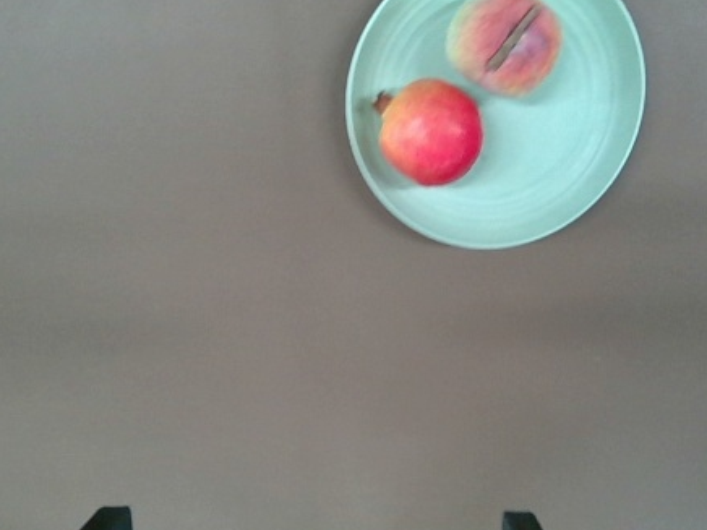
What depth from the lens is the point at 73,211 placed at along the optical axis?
549 millimetres

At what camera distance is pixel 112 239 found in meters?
0.55

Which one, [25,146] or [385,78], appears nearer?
[385,78]

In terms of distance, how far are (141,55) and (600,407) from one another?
50.6 cm

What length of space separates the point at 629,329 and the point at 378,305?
227mm

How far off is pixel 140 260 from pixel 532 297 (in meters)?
0.35

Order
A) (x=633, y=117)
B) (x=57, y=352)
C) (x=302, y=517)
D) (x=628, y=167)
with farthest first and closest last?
(x=302, y=517) → (x=57, y=352) → (x=628, y=167) → (x=633, y=117)

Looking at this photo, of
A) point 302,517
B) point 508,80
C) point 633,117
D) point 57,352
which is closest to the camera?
point 508,80

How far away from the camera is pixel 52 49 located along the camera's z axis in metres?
0.51

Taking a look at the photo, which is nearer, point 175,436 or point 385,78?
point 385,78

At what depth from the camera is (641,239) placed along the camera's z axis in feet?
1.74

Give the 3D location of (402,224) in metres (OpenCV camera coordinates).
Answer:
(0.042, -0.034, 0.538)

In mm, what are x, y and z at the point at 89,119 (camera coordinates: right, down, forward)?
(-217, -120, 525)

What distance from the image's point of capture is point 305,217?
54.1cm

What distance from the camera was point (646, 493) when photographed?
0.60 meters

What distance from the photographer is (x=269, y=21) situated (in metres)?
0.50

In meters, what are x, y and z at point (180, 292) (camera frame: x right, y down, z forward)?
(-0.155, 0.025, 0.566)

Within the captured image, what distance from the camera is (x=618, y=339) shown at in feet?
1.83

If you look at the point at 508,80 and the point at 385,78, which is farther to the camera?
the point at 385,78

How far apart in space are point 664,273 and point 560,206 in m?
0.12

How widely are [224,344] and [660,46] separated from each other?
17.36 inches

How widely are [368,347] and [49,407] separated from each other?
32.0 cm

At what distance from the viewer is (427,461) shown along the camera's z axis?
23.86 inches
